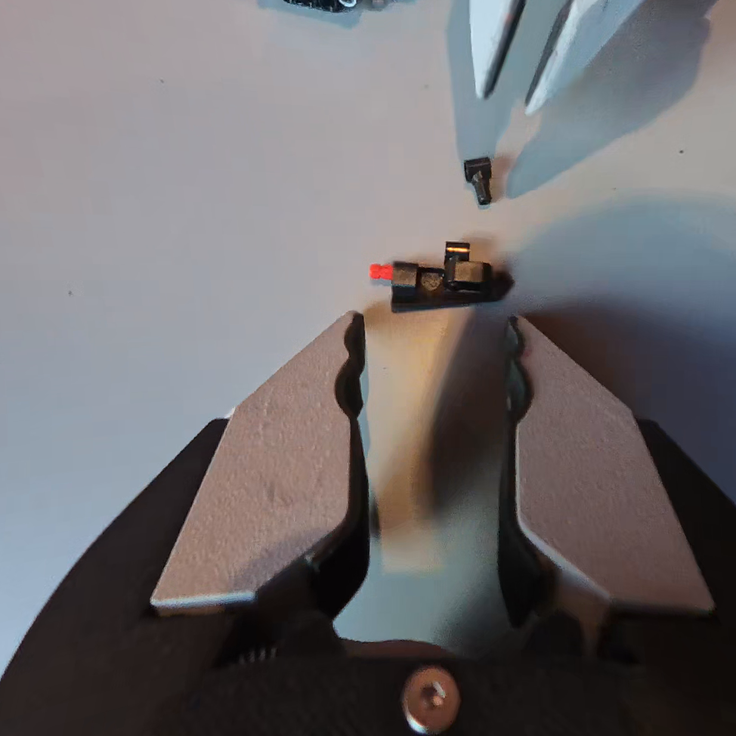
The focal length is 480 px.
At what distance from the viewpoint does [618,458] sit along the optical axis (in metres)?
0.079

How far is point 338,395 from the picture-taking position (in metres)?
0.102

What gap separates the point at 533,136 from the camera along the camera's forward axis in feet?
0.538

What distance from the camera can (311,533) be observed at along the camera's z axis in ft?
0.241

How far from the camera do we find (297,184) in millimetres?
171

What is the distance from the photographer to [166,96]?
0.610 ft

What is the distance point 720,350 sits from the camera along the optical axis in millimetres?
138

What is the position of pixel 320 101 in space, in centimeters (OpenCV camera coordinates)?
(-1.5, -9.7, 17.8)

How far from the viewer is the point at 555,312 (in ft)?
0.488

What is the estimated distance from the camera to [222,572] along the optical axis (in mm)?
70

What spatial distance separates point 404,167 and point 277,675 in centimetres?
15.5

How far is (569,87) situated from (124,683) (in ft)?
0.665

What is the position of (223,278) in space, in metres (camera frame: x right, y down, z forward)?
(-0.045, -0.030, 0.166)

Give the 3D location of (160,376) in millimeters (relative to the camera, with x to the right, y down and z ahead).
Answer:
(-63, 2, 161)
